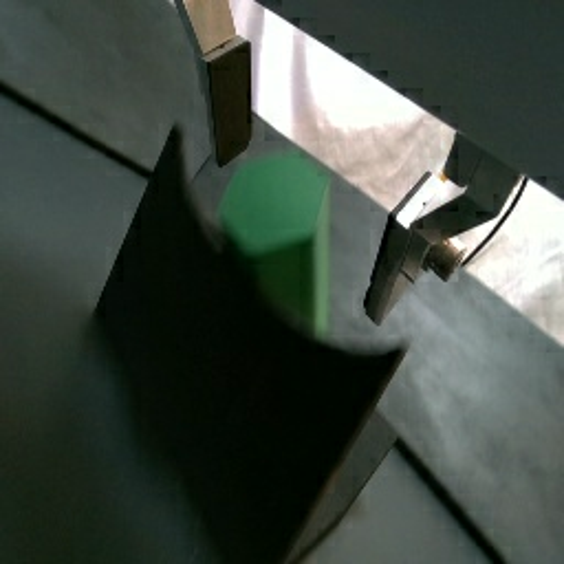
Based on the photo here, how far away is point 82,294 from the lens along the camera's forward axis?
0.163 meters

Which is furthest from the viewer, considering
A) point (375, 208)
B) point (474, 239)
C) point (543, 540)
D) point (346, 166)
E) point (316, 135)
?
point (316, 135)

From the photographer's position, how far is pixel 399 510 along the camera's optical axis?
21.4 centimetres

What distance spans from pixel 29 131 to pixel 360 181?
47.4 centimetres

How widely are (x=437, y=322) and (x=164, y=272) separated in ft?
1.018

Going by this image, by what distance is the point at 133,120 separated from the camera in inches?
16.24

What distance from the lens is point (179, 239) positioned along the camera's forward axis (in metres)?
0.139

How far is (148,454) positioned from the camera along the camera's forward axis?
120 millimetres

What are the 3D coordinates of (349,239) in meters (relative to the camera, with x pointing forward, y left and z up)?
(0.428, -0.091, 0.042)

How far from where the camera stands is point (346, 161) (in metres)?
0.612

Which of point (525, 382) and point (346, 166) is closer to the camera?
point (525, 382)

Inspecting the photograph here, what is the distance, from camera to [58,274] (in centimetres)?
16.2

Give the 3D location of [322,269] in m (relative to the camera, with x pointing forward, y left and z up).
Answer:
(0.133, -0.018, 0.004)

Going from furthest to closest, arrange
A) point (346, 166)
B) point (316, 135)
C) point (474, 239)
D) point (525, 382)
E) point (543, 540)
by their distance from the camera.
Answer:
point (316, 135)
point (346, 166)
point (474, 239)
point (525, 382)
point (543, 540)

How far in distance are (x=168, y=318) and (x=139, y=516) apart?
0.180 ft

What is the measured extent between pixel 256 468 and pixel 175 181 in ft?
0.298

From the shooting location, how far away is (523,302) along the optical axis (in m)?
0.396

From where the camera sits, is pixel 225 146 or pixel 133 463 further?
pixel 225 146

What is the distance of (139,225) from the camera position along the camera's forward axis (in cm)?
15.4

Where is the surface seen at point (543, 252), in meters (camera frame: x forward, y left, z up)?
(0.402, -0.315, 0.028)

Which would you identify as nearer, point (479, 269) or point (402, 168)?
point (479, 269)

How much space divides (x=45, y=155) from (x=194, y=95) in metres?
0.283

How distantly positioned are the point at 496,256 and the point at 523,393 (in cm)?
18.5
